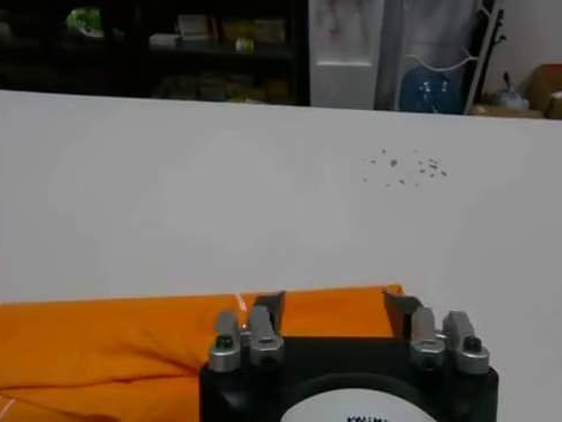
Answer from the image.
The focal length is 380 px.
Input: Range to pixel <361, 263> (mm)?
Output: approx. 403 millimetres
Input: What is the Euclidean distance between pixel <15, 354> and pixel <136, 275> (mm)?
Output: approx. 118 millimetres
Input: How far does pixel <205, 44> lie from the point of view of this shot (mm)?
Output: approx. 1846 millimetres
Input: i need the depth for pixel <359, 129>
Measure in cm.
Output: approx. 59.6 centimetres
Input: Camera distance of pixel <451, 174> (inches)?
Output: approx. 19.6 inches
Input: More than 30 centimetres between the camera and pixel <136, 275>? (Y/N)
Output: Y
